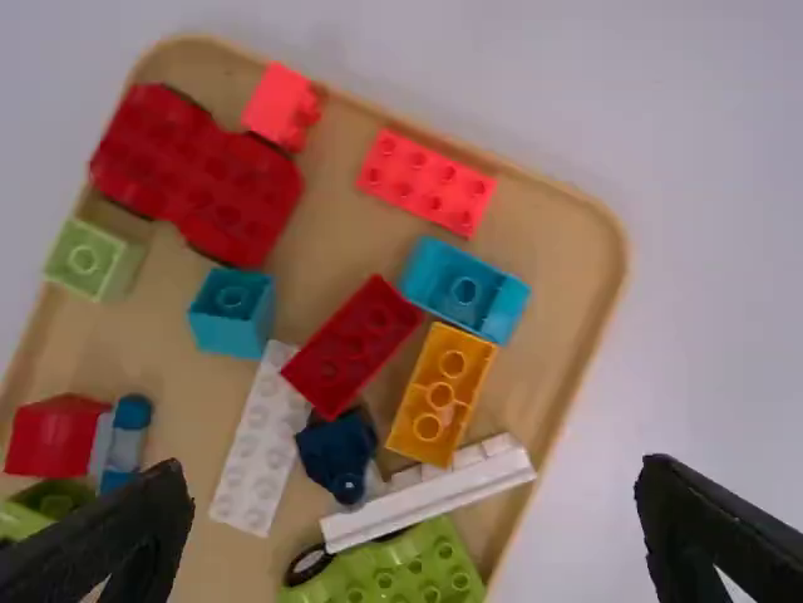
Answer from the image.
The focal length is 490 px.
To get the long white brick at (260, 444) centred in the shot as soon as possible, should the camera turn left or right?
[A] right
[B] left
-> [B]
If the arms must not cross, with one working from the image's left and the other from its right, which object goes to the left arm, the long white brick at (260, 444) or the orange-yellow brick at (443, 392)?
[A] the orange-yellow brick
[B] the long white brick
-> [B]
